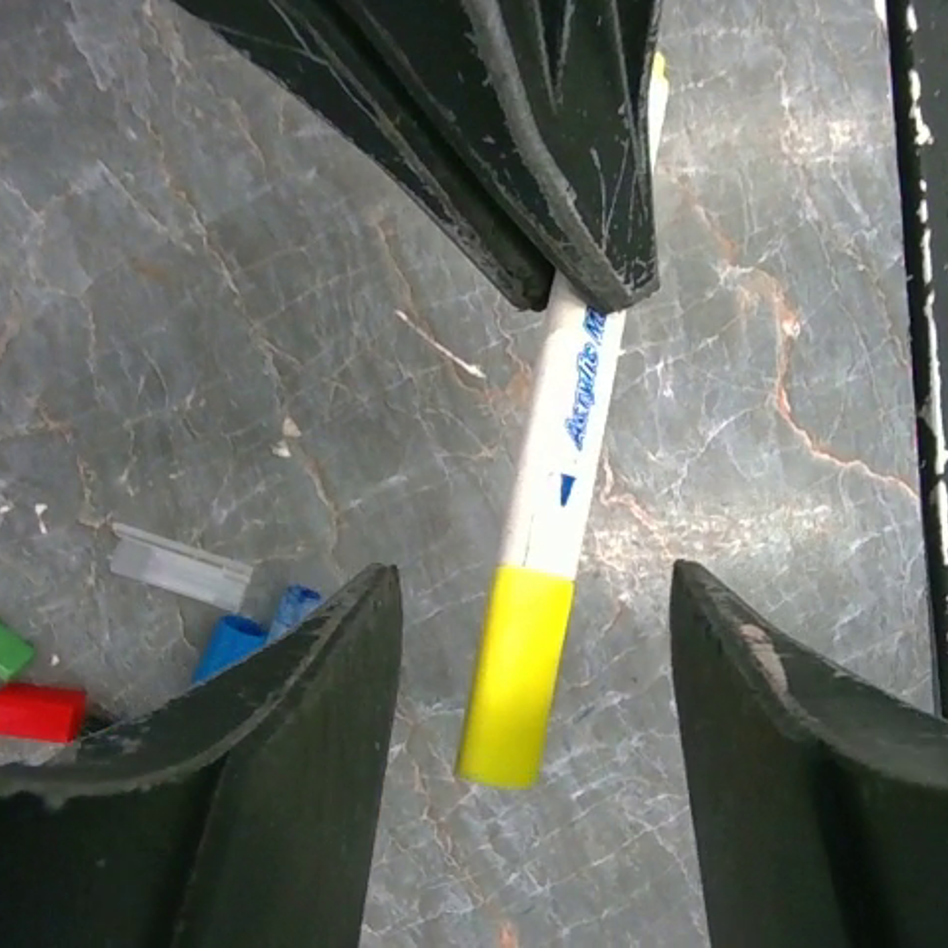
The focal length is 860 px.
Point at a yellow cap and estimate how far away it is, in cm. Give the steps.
Location: (528, 611)
Edges: (494, 785), (535, 572)
Apparent span = sqrt((535 - 494)^2 + (785 - 572)^2) = 217 px
Actual span ≈ 3.0 cm
Distance = focal length * actual span / apparent span = 860 * 3.0 / 217 = 11.9 cm
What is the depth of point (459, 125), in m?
0.098
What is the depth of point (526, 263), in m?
0.124
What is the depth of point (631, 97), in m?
0.118
